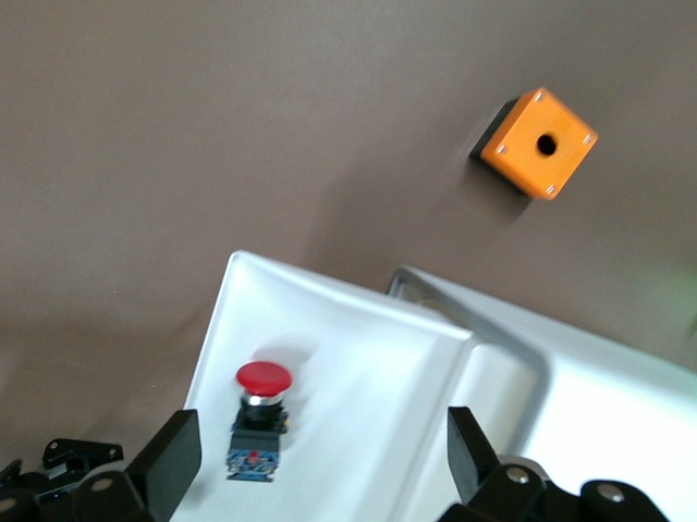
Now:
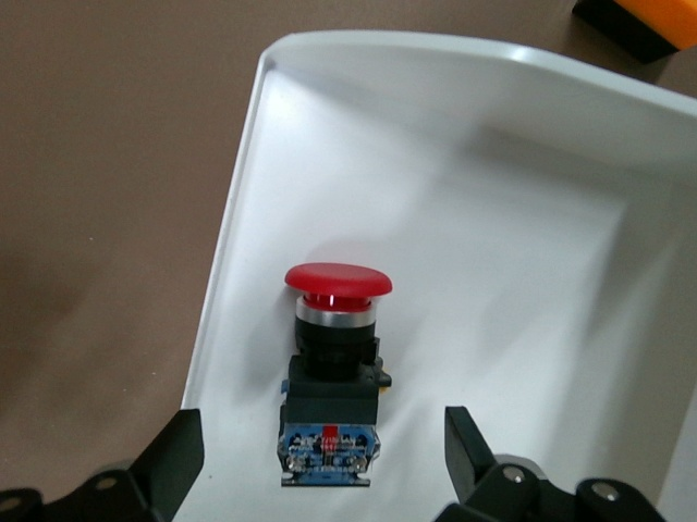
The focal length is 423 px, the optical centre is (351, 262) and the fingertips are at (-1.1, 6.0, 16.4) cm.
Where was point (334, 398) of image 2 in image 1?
[255, 439]
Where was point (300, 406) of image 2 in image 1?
[238, 441]
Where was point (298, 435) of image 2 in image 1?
[237, 454]
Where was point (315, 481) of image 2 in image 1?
[244, 477]
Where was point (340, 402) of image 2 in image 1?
[259, 440]
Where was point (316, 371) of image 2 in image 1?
[248, 423]
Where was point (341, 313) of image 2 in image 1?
[262, 398]
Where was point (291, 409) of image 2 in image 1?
[234, 442]
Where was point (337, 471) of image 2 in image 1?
[256, 473]
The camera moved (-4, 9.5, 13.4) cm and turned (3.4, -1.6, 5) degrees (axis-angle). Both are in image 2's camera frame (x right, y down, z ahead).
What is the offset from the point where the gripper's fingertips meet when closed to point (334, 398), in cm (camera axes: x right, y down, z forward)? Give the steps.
Same point in image 1: (255, 439)
Lens distortion: small
With the camera's turn undone = (255, 439) rotated by (-3.4, 1.6, -5) degrees = (282, 476)
Parallax in y = 476 - 398 = 78 px
Pixels from centre = 476 - 262 = 214 px
Depth = (focal length * move down - pixels from centre * move ahead) / parallax = (423 * 9.5 - 214 * 13.4) / 78 = (4018.5 - 2867.6) / 78 = 1150.9 / 78 = 14.8 cm
Right of the camera = (x - centre x) * depth / focal length = (334 - 351) * 14.8 / 423 = -0.6 cm
Down from the camera = (y - centre y) * depth / focal length = (398 - 262) * 14.8 / 423 = 4.8 cm
From the fingertips = (right, down, depth) - fingertips = (-0.6, 4.8, 14.8) - (-1.1, 6.0, 16.4) = (0.5, -1.2, -1.6) cm
Is that point where the fingertips would close? maybe
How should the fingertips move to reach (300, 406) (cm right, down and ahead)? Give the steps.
Same point in image 1: (238, 441)
Lens distortion: too large to triangulate
Depth by eye ~ 14.5 cm
Right of the camera = (x - centre x) * depth / focal length = (300 - 351) * 14.5 / 423 = -1.7 cm
Down from the camera = (y - centre y) * depth / focal length = (406 - 262) * 14.5 / 423 = 4.9 cm
From the fingertips = (right, down, depth) - fingertips = (-1.7, 4.9, 14.5) - (-1.1, 6.0, 16.4) = (-0.6, -1.1, -1.9) cm
Is that point where the fingertips would close? maybe
